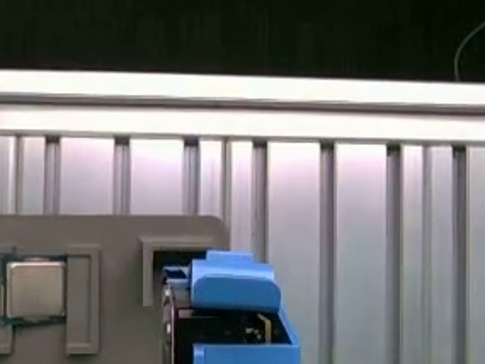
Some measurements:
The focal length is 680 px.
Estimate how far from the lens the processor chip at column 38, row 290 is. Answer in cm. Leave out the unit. 35.2
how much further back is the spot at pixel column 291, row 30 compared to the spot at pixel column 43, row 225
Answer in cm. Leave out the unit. 86.6
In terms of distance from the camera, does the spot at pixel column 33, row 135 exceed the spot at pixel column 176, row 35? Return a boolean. False
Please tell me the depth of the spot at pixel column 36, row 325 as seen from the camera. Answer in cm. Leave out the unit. 35.8
